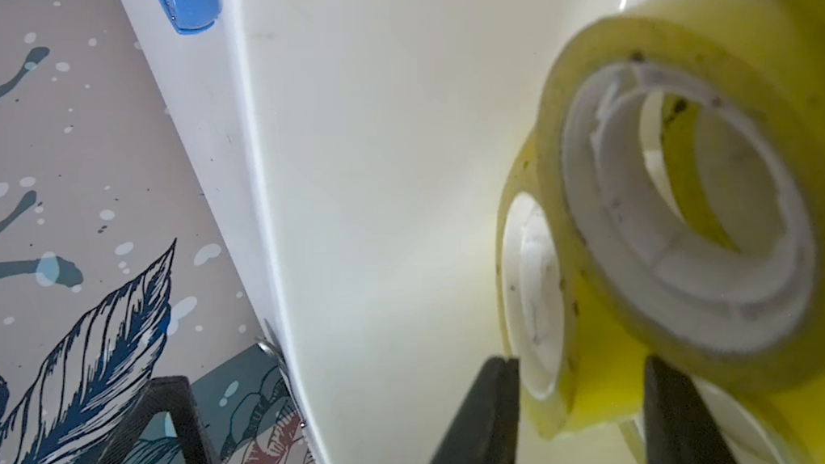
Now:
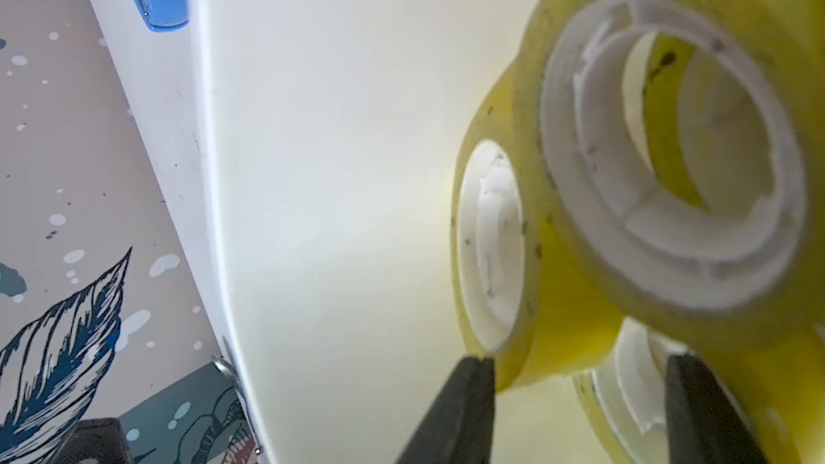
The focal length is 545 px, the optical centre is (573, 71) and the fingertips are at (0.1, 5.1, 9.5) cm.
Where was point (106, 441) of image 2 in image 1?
[177, 396]
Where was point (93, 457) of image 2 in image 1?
[165, 411]
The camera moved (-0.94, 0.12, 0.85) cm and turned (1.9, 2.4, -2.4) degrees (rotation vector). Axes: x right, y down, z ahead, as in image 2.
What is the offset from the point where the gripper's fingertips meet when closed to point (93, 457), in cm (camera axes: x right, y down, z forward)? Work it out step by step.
Match in image 1: (165, 411)
Lens distortion: small, but non-square pixels can throw off triangulation
Depth ≈ 23.2 cm
Right of the camera ≈ -20.5 cm
Down from the camera ≈ 15.4 cm
Offset = (right, down, depth) - fingertips = (-20.5, 15.4, 23.2) - (0.1, 5.1, 9.5) = (-20.6, 10.3, 13.7) cm
Would the fingertips close on that exact spot? no
